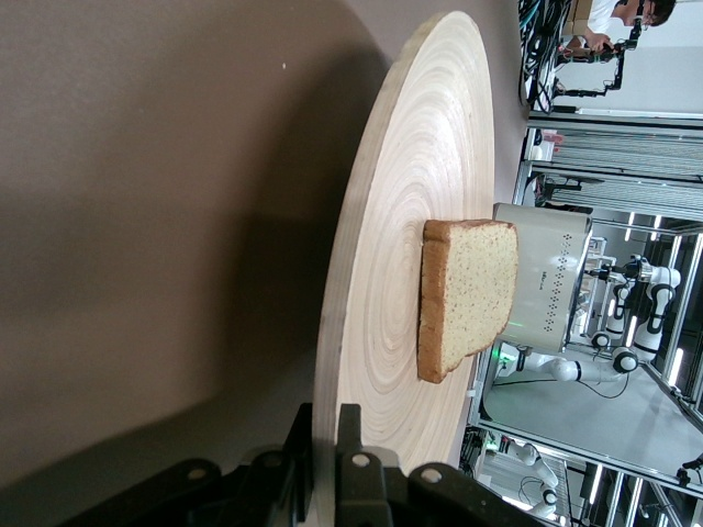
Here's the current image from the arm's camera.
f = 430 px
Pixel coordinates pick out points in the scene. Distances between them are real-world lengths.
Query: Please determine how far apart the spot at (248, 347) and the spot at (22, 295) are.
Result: ~3.8 in
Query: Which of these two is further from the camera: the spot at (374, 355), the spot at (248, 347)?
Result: The farther one is the spot at (374, 355).
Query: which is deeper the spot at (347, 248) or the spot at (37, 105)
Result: The spot at (347, 248) is the farther one.
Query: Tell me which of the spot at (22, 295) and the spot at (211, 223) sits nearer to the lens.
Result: The spot at (22, 295) is closest.
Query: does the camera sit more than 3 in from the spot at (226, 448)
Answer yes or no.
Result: yes
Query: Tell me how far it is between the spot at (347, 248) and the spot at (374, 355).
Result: Close to 4.1 in.
